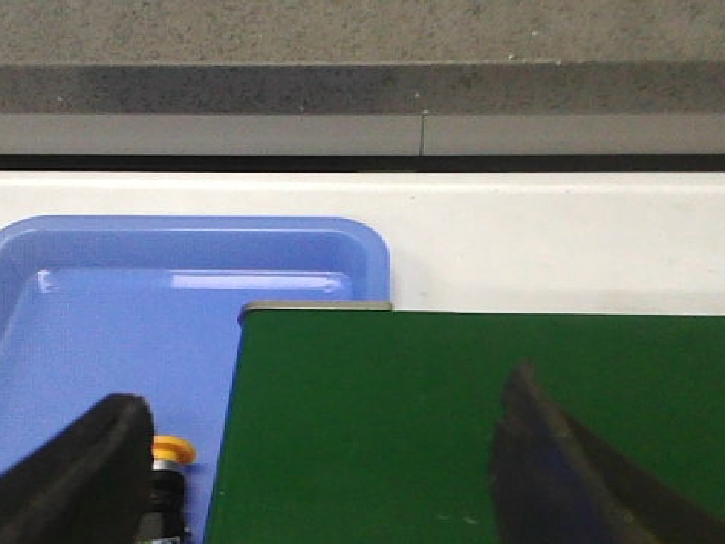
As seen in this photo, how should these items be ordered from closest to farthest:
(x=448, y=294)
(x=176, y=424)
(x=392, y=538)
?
(x=392, y=538) → (x=176, y=424) → (x=448, y=294)

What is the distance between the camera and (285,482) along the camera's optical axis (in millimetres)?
334

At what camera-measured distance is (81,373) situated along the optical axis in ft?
1.47

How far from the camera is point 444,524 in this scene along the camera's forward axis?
12.60 inches

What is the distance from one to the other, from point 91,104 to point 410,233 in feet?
0.79

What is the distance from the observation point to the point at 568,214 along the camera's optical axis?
0.53m

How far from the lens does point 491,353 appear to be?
1.232ft

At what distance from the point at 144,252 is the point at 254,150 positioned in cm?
11.9

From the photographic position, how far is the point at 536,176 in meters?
0.56

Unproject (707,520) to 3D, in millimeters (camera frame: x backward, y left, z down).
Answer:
(-80, -36, 26)

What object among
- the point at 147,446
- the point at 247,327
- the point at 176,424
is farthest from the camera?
the point at 176,424

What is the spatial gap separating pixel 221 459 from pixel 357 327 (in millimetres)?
95

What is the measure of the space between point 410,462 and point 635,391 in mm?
112

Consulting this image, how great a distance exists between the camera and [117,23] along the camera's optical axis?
528 millimetres

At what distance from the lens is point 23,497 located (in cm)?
8.0

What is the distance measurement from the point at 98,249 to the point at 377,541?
0.28 meters

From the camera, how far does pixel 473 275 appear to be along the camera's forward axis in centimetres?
49.2

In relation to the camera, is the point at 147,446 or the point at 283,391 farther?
the point at 283,391

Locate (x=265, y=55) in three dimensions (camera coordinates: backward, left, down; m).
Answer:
(-0.498, 0.065, -0.144)

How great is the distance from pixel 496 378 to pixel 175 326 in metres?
0.21

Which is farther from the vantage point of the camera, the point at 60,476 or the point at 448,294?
the point at 448,294

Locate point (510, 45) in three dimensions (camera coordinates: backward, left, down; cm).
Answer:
(-49.9, -9.7, -14.9)

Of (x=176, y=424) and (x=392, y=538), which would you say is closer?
(x=392, y=538)
